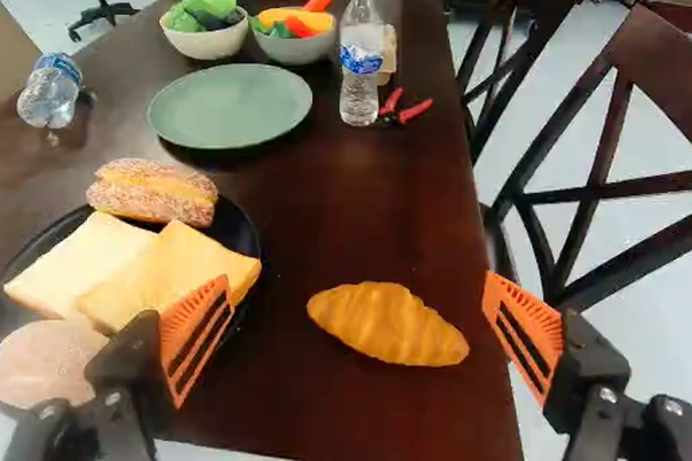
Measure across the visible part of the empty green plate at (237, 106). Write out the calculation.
Physical size: about 25.1 cm
Edges: (148, 106), (310, 106)
Size in the image = 310 - 148 = 162 px
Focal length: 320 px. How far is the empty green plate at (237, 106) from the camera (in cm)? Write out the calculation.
Distance = focal length * physical size / size in the image = 320 * 25.1 / 162 = 49.6 cm
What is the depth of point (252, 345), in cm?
28.6
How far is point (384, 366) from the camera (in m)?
0.277
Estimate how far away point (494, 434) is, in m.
0.246
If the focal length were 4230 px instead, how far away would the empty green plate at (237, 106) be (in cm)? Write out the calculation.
Distance = focal length * physical size / size in the image = 4230 * 25.1 / 162 = 655.4 cm
